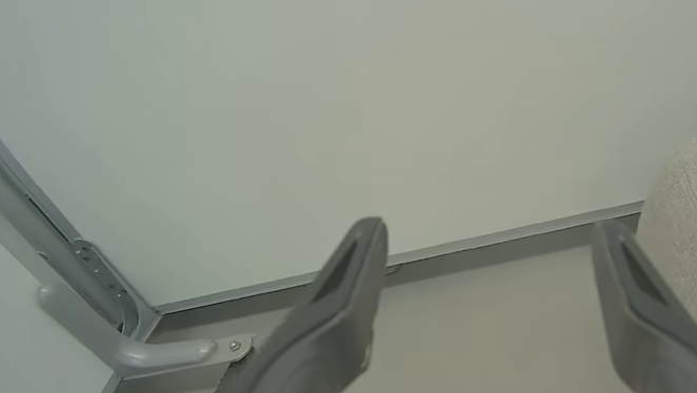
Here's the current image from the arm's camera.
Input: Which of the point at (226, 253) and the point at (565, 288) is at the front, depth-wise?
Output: The point at (565, 288)
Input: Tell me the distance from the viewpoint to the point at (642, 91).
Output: ~57.3 cm
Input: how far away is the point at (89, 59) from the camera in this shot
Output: ~70.5 cm
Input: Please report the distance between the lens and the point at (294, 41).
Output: ~63.7 cm
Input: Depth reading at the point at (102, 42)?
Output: ~68.8 cm
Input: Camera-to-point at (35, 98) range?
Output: ~75.4 cm
